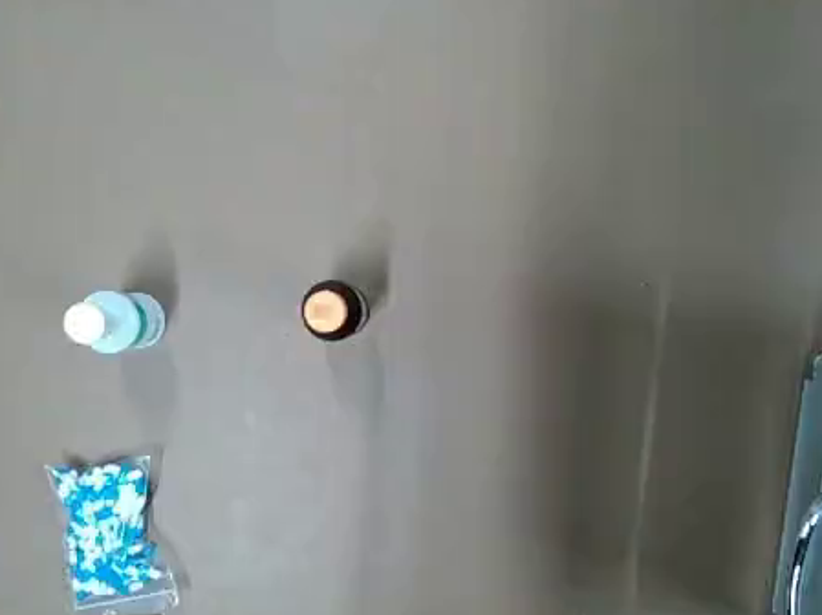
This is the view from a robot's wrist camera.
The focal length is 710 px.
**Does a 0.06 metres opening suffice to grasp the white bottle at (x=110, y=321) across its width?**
Yes

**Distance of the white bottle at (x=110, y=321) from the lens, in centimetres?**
50.9

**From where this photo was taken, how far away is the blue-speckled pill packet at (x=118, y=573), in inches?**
24.1

